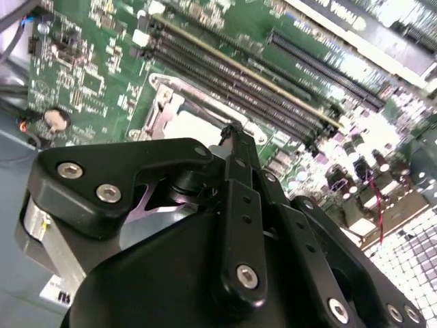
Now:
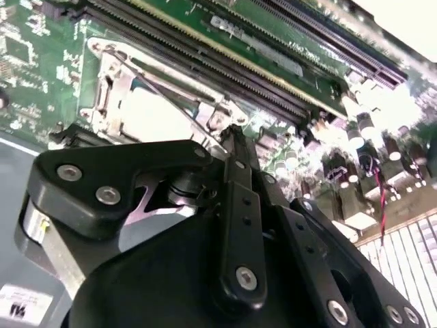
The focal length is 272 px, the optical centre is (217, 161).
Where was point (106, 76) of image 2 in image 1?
[158, 103]
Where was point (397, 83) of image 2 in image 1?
[379, 108]
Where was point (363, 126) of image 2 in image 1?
[357, 143]
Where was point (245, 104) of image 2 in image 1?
[265, 127]
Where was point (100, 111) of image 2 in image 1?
[147, 131]
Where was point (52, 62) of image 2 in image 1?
[116, 92]
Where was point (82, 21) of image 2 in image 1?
[149, 61]
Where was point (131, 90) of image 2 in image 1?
[177, 113]
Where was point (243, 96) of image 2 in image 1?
[264, 119]
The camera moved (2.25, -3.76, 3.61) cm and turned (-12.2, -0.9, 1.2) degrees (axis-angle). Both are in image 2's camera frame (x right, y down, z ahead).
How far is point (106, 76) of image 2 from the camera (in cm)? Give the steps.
Same point in image 1: (158, 103)
Lens distortion: small
Without the rotation = (158, 103) rotated by (12.2, 0.9, -1.2) degrees = (156, 40)
Shift in x = 156 - 106 = 50 px
Pixels from centre = 156 - 217 = -61 px
Depth = (focal length × move right - pixels from centre × move ahead) / shift = (272 × 2.25 - (-61) × 3.61) / 50 = (612 - (-220.21)) / 50 = 832.21 / 50 = 16.6 cm
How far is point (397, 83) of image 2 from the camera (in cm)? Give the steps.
Same point in image 1: (379, 108)
Lens distortion: small
Without the rotation = (379, 108) rotated by (12.2, 0.9, -1.2) degrees = (395, 40)
Shift in y = 40 - 83 = -43 px
Pixels from centre = 40 - 161 = -121 px
Depth = (focal length × move down - pixels from centre × move ahead) / shift = (272 × (-3.76) - (-121) × 3.61) / (-43) = (-1022.72 - (-436.81)) / (-43) = -585.91 / (-43) = 13.6 cm
